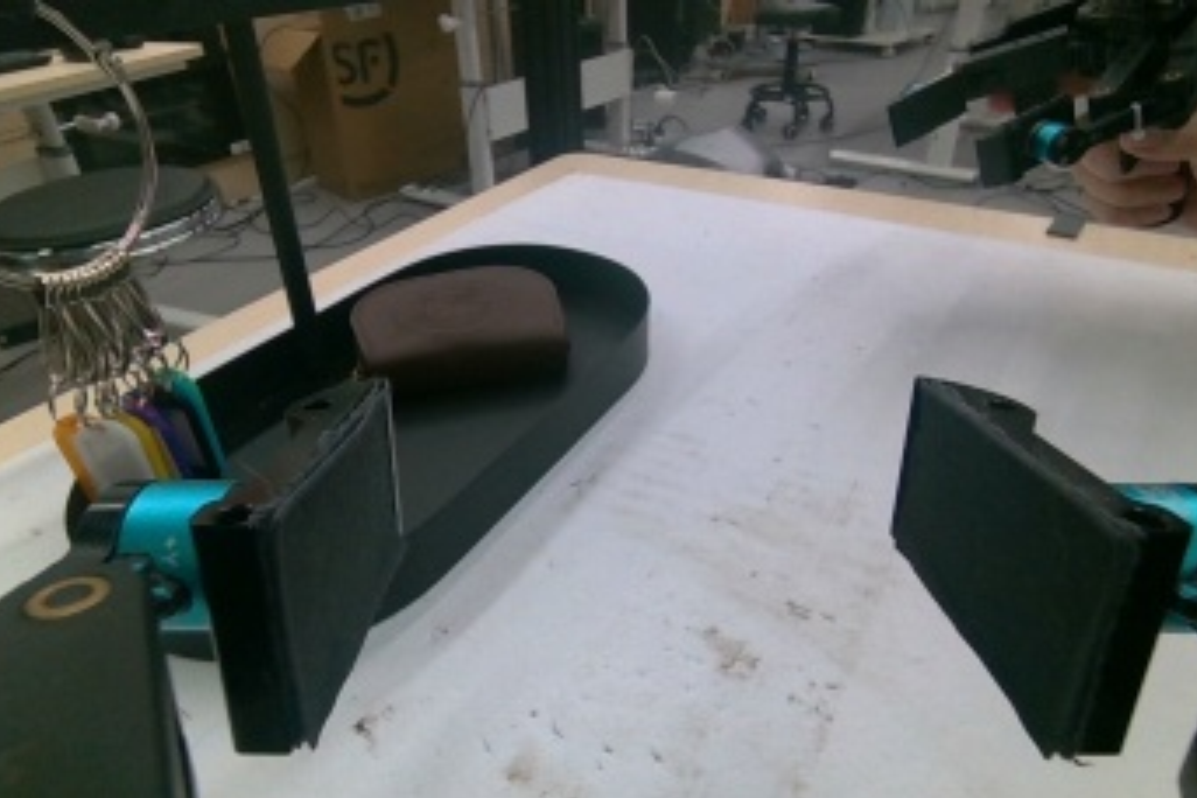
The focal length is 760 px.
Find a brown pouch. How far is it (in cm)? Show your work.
Position in the image: (460, 327)
Edges: (358, 345), (562, 316)
Apparent size = sqrt((562 - 358)^2 + (345 - 316)^2) = 206 px
Physical size: about 10.1 cm
Distance = focal length * physical size / apparent size = 760 * 10.1 / 206 = 37.3 cm
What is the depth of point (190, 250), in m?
2.278
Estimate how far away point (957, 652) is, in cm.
24.3
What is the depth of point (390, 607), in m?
0.261
